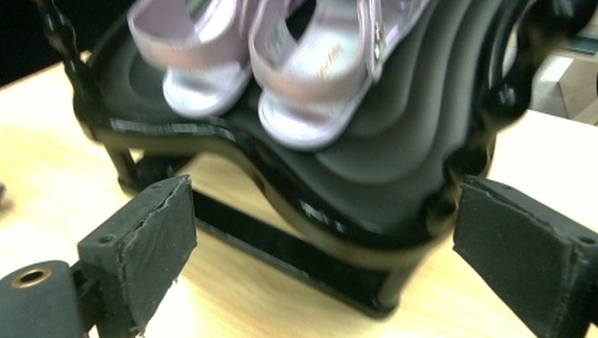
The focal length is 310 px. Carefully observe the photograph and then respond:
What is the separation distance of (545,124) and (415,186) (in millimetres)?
358

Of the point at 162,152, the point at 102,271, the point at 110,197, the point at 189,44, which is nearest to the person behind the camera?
the point at 102,271

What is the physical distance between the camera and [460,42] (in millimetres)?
192

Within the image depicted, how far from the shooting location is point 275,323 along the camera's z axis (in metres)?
0.22

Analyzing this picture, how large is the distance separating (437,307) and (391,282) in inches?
2.44

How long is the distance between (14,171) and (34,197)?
51mm

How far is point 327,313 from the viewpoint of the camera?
0.22 meters

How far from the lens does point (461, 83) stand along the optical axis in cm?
17.9

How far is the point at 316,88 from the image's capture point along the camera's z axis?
6.34 inches

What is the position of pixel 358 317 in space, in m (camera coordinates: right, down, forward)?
(0.044, 0.108, 0.220)

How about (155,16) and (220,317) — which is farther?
(220,317)

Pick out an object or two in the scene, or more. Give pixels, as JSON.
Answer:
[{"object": "sandals", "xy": [282, 72]}]

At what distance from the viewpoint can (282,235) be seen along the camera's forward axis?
25.0 cm

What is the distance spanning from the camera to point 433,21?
20.3 centimetres

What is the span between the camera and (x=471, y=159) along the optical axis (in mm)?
147

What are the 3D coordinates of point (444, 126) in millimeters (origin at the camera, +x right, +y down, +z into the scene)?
(82, -24, 171)

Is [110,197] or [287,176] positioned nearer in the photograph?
[287,176]

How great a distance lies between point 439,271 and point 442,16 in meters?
0.19
